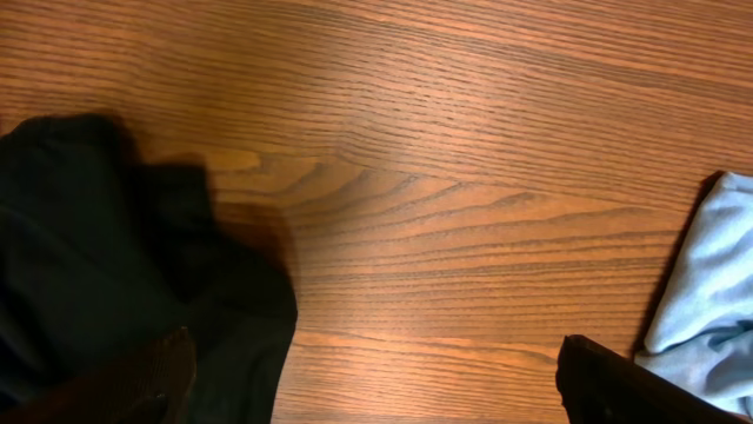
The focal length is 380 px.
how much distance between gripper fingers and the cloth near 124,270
roughly 0.202 m

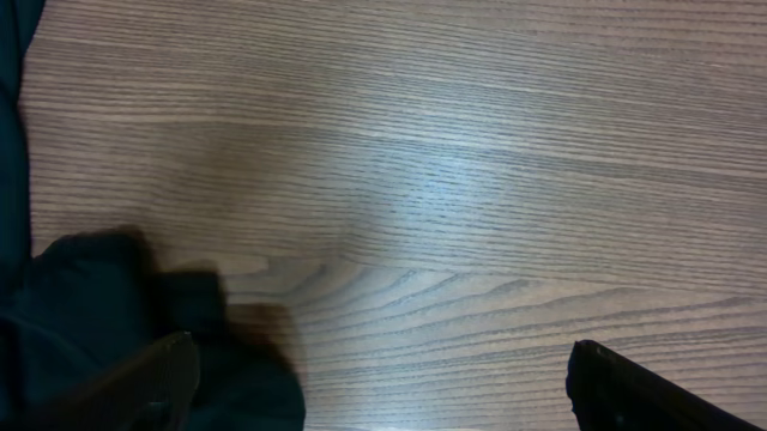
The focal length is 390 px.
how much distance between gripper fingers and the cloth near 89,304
roughly 0.217 m

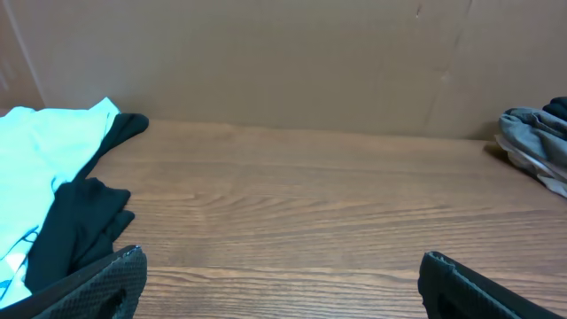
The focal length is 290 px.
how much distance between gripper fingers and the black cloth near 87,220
roughly 0.294 m

